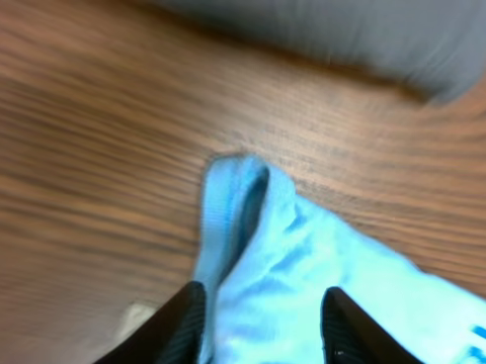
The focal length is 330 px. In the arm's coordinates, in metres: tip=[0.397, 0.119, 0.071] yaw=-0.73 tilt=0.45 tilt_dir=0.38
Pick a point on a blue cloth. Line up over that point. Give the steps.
Blue cloth: pixel (281, 252)
Going straight down, the gripper lands at: (236, 246)
Gap right in the image ~ 0.022 m
Gap up in the image ~ -0.003 m
Image right, in the arm's axes = (cos(yaw), sin(yaw)) = (cos(-0.73), sin(-0.73)) = (0.745, -0.667)
Image up, in the arm's axes = (-sin(yaw), cos(yaw)) = (0.667, 0.745)
Move = gap right * image right + gap up * image up = 0.022 * (0.745, -0.667) + (-0.003) * (0.667, 0.745) = (0.014, -0.017) m
Target = tip + move = (0.397, 0.119) + (0.014, -0.017) = (0.411, 0.102) m
Length of the move = sqrt(0.014**2 + (-0.017)**2) = 0.022 m
Lined up to begin with (within 0.02 m)? 0.022 >= 0.02, so no
